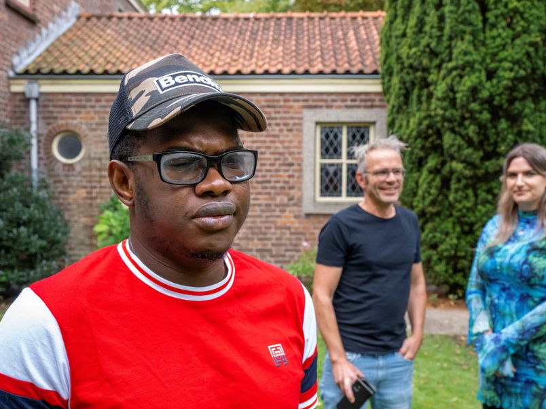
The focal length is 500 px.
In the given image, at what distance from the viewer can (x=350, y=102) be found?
874 cm

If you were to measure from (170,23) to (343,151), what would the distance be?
5.00 m

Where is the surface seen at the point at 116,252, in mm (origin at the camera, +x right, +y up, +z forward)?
(-412, -127, 1328)

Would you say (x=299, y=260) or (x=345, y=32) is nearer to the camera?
(x=299, y=260)

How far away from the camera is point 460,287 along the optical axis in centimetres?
779

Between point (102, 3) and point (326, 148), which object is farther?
point (102, 3)

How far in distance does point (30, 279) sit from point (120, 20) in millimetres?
5955

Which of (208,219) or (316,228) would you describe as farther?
(316,228)

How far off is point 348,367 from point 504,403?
0.85 meters

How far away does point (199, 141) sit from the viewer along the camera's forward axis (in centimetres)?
124

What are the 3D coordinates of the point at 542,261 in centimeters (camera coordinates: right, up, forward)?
(142, -30, 257)

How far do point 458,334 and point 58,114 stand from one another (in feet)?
24.5

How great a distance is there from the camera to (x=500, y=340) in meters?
2.55

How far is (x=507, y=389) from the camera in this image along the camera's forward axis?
262 centimetres

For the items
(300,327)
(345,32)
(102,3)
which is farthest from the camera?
(102,3)

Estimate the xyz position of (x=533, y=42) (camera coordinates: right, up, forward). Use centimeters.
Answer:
(366, 228, 686)

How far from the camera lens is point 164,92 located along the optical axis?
125 centimetres

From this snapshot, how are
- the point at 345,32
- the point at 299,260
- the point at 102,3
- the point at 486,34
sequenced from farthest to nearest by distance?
the point at 102,3 → the point at 345,32 → the point at 299,260 → the point at 486,34

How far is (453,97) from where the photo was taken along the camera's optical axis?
727 cm

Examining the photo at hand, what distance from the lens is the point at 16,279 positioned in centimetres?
769

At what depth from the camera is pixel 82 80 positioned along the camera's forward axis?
8.87 meters

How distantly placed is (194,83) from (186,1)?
22.2 meters

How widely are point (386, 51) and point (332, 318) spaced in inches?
258
